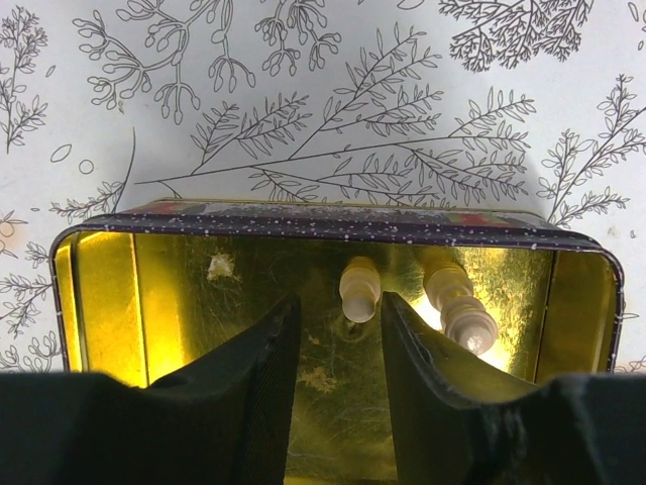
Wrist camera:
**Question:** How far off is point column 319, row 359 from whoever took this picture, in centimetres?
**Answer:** 18.7 cm

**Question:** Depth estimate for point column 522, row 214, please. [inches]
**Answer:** 6.5 in

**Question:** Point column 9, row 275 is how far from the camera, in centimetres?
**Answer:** 19.7 cm

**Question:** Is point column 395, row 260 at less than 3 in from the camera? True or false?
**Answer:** False

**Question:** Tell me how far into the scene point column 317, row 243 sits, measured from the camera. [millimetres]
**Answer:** 174 mm

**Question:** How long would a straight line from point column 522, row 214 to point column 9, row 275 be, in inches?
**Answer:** 8.6 in

